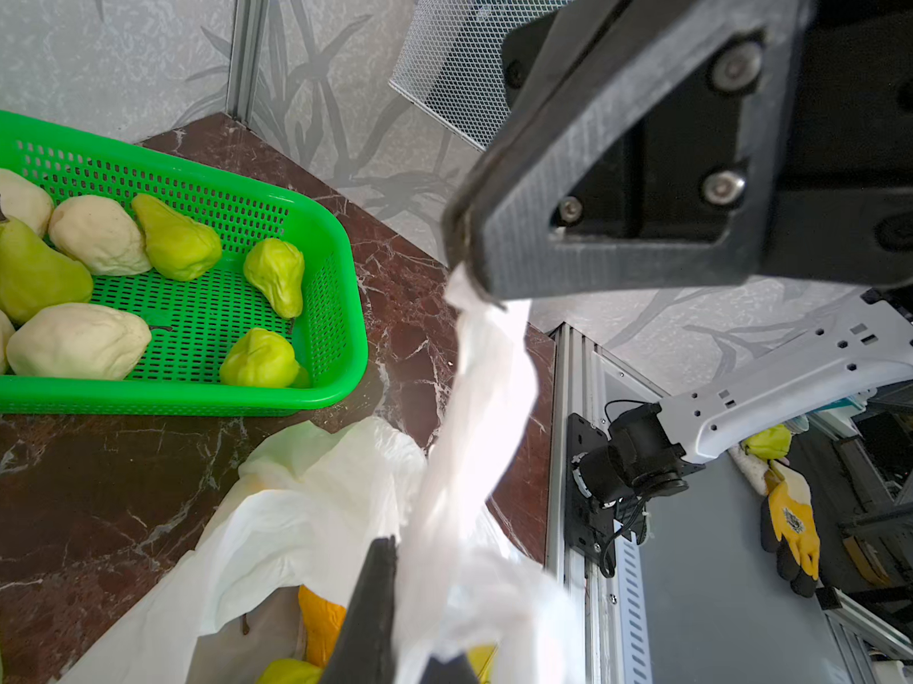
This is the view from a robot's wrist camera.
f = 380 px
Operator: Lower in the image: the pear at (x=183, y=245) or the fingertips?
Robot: the fingertips
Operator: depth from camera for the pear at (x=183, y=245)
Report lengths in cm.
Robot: 38.8 cm
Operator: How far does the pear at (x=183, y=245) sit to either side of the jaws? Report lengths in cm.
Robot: 21.9 cm left
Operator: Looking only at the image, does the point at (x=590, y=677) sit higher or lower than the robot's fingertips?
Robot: lower
